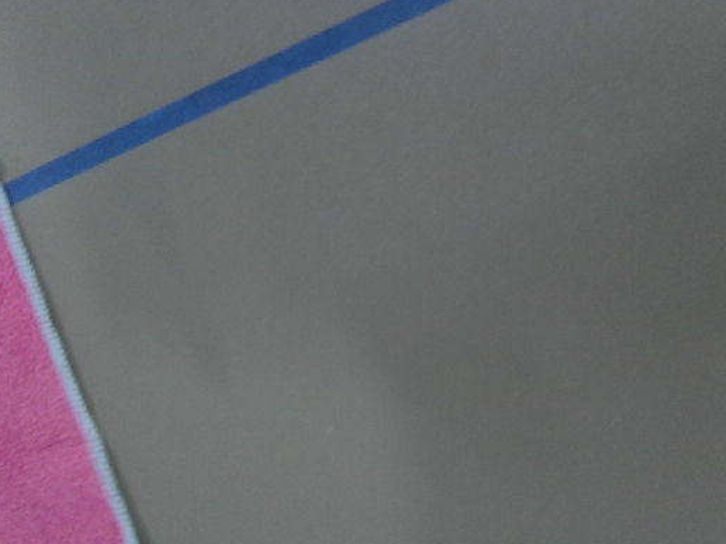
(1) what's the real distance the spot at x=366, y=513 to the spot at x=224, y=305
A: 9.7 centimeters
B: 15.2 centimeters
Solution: A
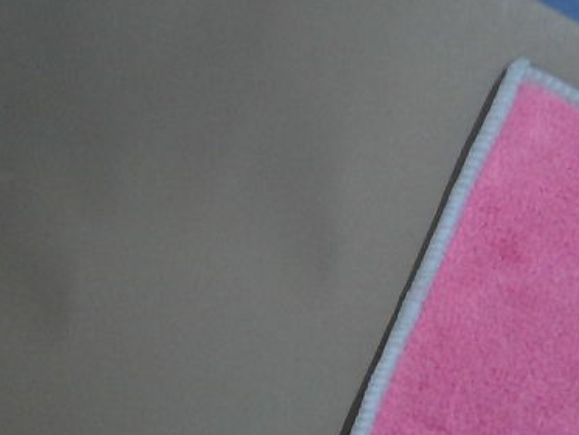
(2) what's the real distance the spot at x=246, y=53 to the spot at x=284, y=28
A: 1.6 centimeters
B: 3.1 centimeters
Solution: A
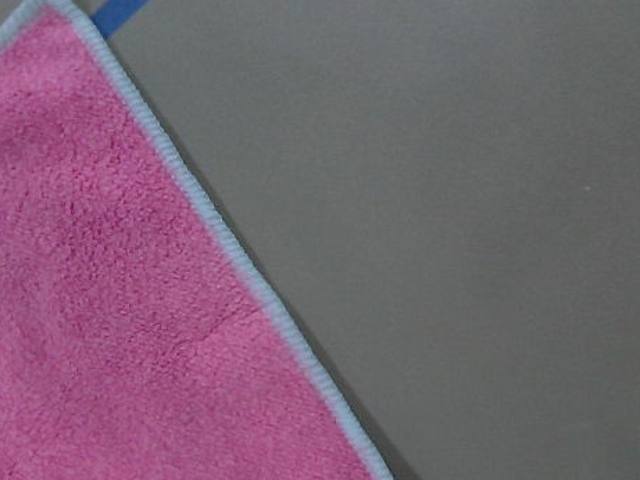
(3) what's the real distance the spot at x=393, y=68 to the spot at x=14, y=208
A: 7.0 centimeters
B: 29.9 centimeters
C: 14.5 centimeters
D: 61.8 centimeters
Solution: C
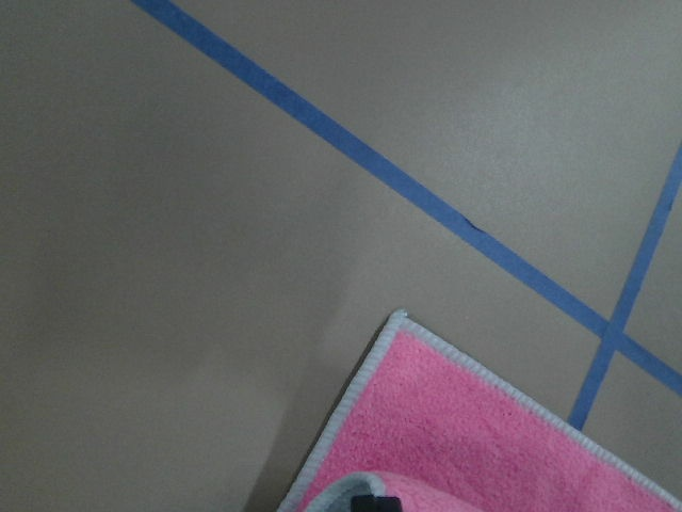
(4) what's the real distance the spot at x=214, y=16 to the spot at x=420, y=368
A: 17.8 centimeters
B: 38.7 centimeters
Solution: A
